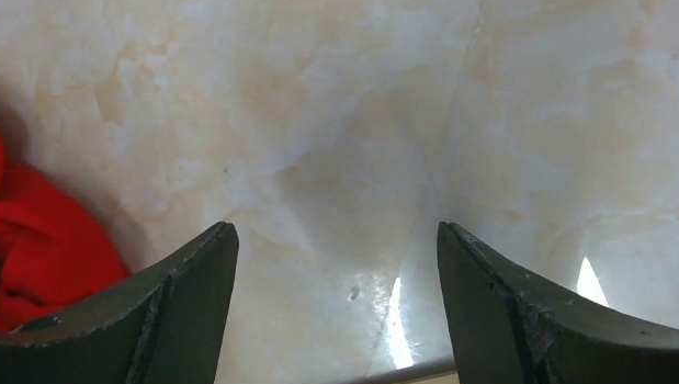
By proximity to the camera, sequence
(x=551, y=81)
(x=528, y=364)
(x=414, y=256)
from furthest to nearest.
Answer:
(x=414, y=256)
(x=551, y=81)
(x=528, y=364)

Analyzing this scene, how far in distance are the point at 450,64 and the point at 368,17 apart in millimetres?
30

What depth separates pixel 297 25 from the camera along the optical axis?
156 millimetres

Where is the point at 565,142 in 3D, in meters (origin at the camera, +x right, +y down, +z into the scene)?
(0.065, -0.014, 0.136)

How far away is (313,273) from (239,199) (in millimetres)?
39

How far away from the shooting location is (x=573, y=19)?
5.06 inches

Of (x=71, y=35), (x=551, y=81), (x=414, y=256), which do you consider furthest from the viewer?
(x=71, y=35)

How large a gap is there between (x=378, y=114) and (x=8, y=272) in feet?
0.477

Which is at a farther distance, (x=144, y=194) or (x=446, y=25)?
(x=144, y=194)

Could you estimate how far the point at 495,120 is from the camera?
0.464 feet

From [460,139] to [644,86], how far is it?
51 millimetres

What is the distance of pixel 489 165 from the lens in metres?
0.145

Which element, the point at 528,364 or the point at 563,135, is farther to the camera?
the point at 563,135

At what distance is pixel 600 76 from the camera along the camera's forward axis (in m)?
0.129

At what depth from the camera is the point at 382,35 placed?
147mm

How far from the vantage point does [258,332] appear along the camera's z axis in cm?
18.8

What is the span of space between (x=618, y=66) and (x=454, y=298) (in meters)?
0.077

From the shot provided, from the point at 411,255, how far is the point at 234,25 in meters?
0.100

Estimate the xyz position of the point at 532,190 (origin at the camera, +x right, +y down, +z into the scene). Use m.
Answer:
(0.058, -0.001, 0.142)

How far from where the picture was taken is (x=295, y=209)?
0.561 feet

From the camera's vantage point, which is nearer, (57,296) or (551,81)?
(551,81)

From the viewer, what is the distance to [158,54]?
6.98 inches

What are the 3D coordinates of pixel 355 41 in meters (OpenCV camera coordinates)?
(0.005, -0.049, 0.151)
